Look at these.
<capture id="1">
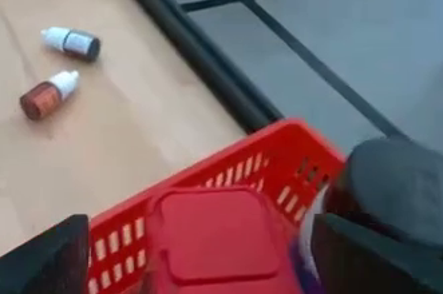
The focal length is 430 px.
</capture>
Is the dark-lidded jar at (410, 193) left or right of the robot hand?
right
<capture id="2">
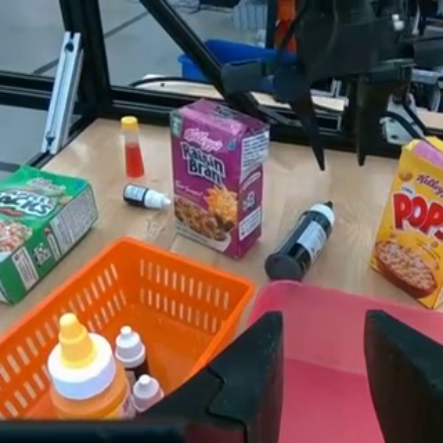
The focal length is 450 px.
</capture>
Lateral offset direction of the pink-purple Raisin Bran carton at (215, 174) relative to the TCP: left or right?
left
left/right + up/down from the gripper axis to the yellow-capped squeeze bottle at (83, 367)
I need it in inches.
left by 3.8 inches, down by 2.4 inches
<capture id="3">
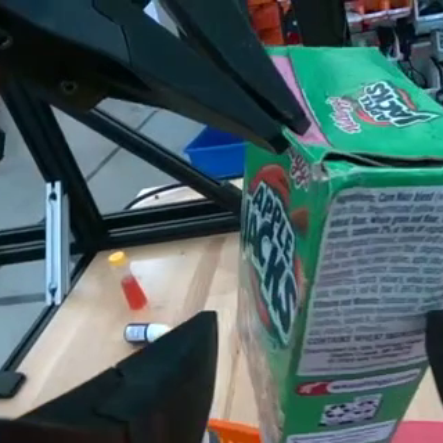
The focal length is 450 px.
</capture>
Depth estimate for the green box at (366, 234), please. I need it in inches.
3.5 inches
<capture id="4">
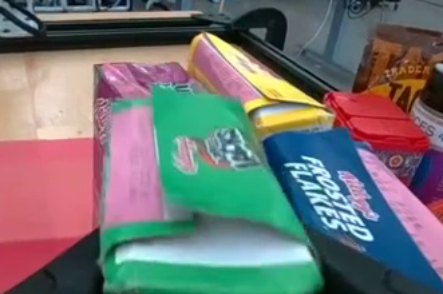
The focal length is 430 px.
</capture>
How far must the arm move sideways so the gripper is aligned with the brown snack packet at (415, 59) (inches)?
right by 6.4 inches
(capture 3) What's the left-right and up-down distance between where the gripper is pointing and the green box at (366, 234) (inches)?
right by 0.3 inches, up by 1.1 inches
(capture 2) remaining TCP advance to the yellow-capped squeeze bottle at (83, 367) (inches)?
2.8 inches
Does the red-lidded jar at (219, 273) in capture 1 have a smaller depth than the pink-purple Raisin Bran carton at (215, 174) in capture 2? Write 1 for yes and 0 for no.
1
